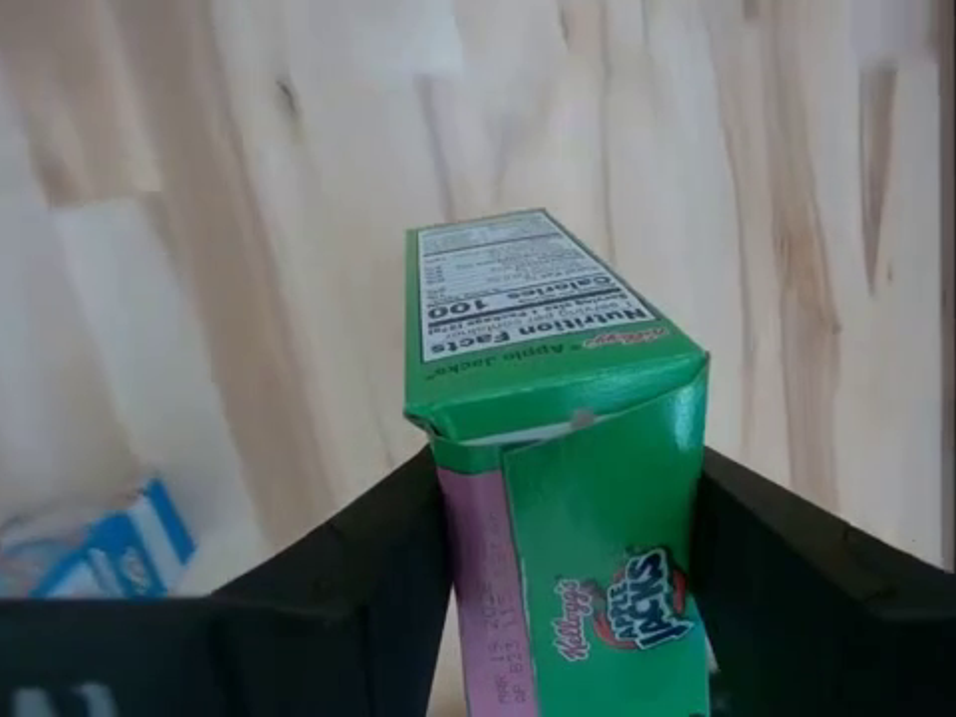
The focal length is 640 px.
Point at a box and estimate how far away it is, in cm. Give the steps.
Location: (552, 369)
Opposite edges: (439, 463), (700, 463)
Size in the image = 700 - 439 = 261 px
True size ~ 3.5 cm
Distance = focal length * true size / size in the image = 640 * 3.5 / 261 = 8.6 cm
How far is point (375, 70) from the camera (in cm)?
26.4
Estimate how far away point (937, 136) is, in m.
0.307
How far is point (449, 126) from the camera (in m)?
0.273
